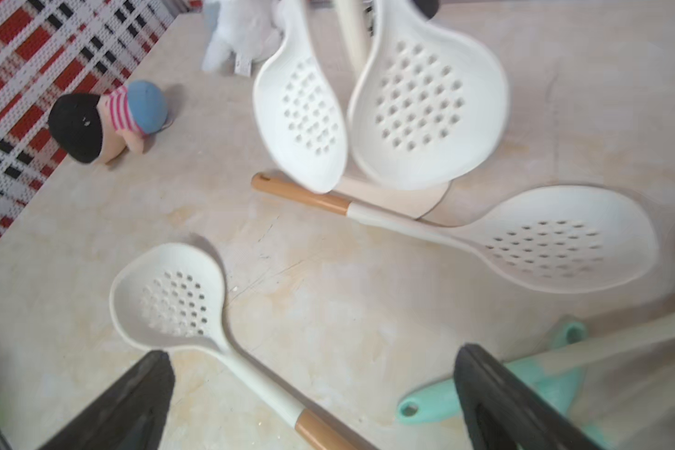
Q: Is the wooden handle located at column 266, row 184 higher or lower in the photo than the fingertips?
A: higher
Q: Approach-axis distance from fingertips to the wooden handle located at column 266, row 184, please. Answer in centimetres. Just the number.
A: 27.0
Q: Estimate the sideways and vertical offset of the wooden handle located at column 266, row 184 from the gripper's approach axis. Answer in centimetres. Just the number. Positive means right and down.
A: -5.5, 6.3
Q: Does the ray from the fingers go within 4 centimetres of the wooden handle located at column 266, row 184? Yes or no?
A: no
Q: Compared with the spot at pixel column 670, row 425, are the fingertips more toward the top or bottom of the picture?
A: top
